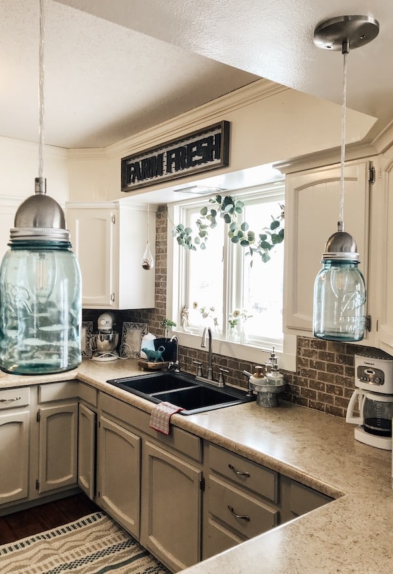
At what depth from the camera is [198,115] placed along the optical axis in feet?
8.97

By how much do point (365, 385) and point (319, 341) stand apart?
0.46 metres

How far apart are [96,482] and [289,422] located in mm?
1526

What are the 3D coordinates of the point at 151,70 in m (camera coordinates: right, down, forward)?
(-0.21, -1.04, 2.25)

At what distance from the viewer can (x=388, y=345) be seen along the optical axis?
1.66 meters

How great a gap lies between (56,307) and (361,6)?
882 millimetres

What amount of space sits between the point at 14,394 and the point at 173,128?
1976 millimetres

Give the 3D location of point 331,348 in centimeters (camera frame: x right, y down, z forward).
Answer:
(68, 31, 237)

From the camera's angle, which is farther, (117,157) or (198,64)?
(117,157)

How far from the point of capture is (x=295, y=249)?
2.24 m

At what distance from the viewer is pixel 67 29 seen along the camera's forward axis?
1.89 meters

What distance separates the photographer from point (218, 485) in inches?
82.0

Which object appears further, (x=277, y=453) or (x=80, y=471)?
(x=80, y=471)

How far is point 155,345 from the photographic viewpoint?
135 inches

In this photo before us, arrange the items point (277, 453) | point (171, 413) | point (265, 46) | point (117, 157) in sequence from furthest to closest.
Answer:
point (117, 157), point (171, 413), point (277, 453), point (265, 46)

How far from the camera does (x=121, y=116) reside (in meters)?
2.95

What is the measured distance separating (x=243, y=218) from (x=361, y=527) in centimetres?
211

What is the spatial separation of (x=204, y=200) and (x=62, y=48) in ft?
5.06

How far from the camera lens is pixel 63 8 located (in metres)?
1.74

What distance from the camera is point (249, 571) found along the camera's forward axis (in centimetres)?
112

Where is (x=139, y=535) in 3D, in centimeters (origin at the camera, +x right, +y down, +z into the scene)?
(-32, 138, 262)

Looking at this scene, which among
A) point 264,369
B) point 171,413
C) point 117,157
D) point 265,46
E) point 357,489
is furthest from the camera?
point 117,157

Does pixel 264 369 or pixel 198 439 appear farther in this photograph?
pixel 264 369
